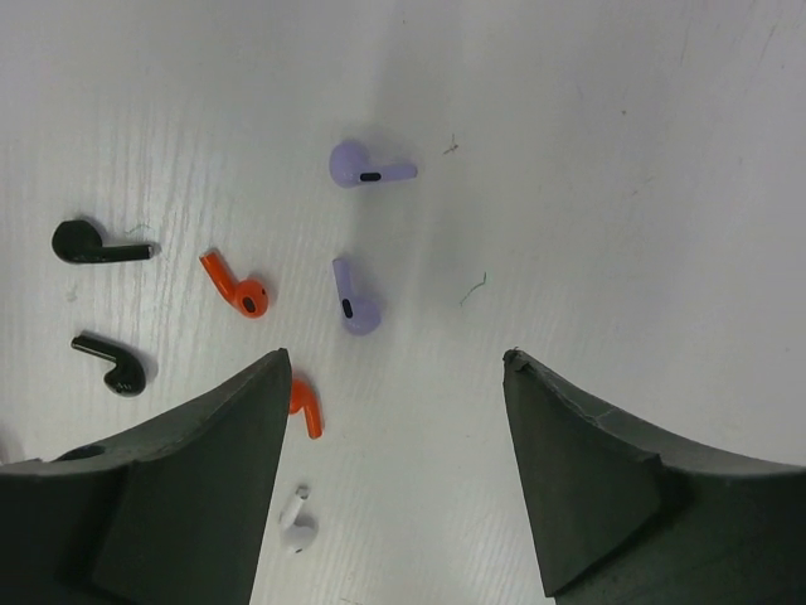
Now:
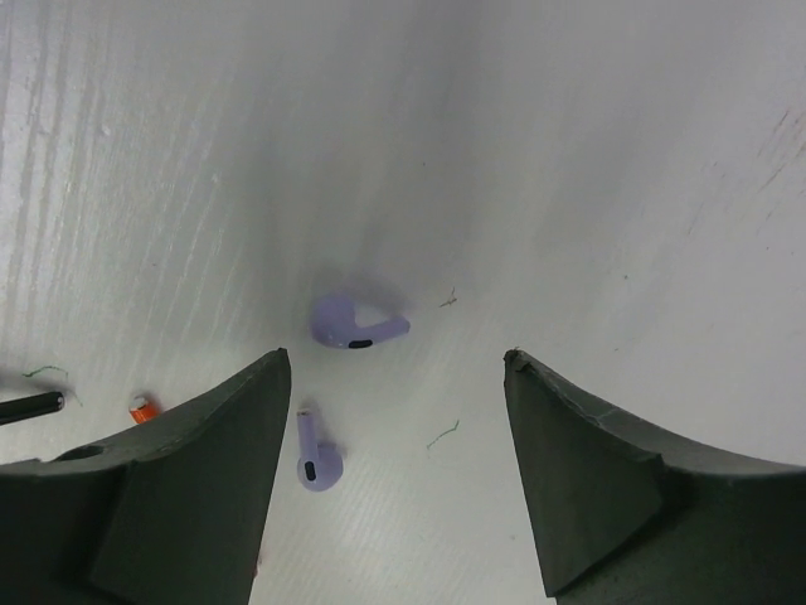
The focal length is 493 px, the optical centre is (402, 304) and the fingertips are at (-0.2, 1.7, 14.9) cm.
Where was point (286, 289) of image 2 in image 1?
[307, 141]
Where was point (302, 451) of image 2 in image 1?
[339, 292]
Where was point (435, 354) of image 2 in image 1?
[447, 199]
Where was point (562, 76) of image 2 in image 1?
out of view
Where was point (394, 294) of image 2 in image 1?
[401, 144]
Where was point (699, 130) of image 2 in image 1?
out of view
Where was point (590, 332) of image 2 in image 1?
[600, 175]
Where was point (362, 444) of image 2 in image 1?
[397, 299]
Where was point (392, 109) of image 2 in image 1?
out of view
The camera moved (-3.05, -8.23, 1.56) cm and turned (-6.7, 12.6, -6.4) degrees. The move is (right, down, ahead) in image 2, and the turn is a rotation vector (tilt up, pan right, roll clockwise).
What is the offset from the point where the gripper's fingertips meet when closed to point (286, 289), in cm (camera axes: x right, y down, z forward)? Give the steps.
Match in image 1: (307, 141)
Lens distortion: small
With the camera's turn undone = (307, 141) rotated by (6.7, -12.6, 6.4) degrees = (205, 43)
Disparity in y = 43 − 289 = -246 px
Pixels from centre = 43 − 304 = -261 px
Depth = (focal length × move down − pixels from centre × move ahead) / disparity = (493 × (-8.23) − (-261) × 1.56) / (-246) = (-4057.39 − (-407.16)) / (-246) = -3650.23 / (-246) = 14.8 cm
Right of the camera = (x − centre x) × depth / focal length = (286 − 402) × 14.8 / 493 = -3.5 cm
Down from the camera = (y − centre y) × depth / focal length = (289 − 304) × 14.8 / 493 = -0.5 cm
Offset = (right, down, depth) − fingertips = (-3.5, -0.5, 14.8) − (-0.2, 1.7, 14.9) = (-3.3, -2.2, -0.1) cm
Between the fingers? no
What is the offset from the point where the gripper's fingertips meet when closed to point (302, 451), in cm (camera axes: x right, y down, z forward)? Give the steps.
Match in image 1: (339, 292)
Lens distortion: small
With the camera's turn undone = (339, 292) rotated by (6.7, -12.6, 6.4) degrees = (228, 218)
Disparity in y = 218 − 451 = -233 px
Pixels from centre = 218 − 304 = -86 px
Depth = (focal length × move down − pixels from centre × move ahead) / disparity = (493 × (-8.23) − (-86) × 1.56) / (-233) = (-4057.39 − (-134.16)) / (-233) = -3923.23 / (-233) = 16.8 cm
Right of the camera = (x − centre x) × depth / focal length = (302 − 402) × 16.8 / 493 = -3.4 cm
Down from the camera = (y − centre y) × depth / focal length = (451 − 304) × 16.8 / 493 = 5.0 cm
Offset = (right, down, depth) − fingertips = (-3.4, 5.0, 16.8) − (-0.2, 1.7, 14.9) = (-3.2, 3.3, 1.9) cm
Between the fingers? no
